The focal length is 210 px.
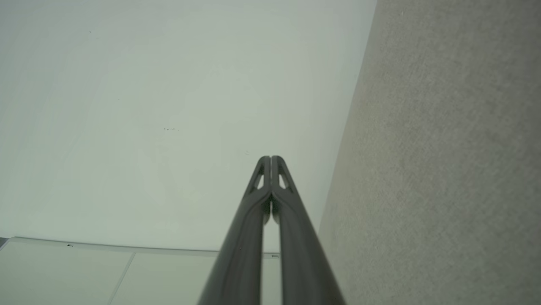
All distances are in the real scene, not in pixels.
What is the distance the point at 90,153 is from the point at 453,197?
0.878 meters

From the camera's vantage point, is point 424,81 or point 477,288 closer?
point 477,288

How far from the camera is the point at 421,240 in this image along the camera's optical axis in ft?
0.580

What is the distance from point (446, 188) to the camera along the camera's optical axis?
5.95 inches

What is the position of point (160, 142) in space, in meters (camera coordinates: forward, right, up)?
(0.638, -0.337, 0.025)

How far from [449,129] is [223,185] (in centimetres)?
66.6

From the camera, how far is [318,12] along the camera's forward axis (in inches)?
18.53

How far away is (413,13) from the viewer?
7.48 inches

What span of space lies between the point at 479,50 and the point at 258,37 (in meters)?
0.467

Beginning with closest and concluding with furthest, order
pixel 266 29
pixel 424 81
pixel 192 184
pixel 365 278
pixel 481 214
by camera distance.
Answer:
pixel 481 214 → pixel 424 81 → pixel 365 278 → pixel 266 29 → pixel 192 184

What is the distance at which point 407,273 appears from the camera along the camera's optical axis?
193mm

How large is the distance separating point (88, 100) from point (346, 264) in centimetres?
75.8

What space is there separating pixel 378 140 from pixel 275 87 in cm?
37.7

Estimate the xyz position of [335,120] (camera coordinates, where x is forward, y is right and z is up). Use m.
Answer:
(0.625, 0.199, 0.091)

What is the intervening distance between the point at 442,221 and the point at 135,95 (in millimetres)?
679

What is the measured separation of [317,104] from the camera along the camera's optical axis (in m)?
0.600

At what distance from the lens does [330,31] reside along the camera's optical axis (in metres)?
0.493

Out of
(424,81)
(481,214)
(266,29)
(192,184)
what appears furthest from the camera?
(192,184)

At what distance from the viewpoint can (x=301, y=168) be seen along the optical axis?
29.06 inches

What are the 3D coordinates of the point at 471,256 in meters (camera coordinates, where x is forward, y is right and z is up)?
(0.131, 0.136, -0.071)

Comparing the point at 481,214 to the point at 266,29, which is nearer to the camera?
the point at 481,214

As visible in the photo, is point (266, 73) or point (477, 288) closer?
point (477, 288)

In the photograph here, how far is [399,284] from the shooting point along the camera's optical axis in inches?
8.04
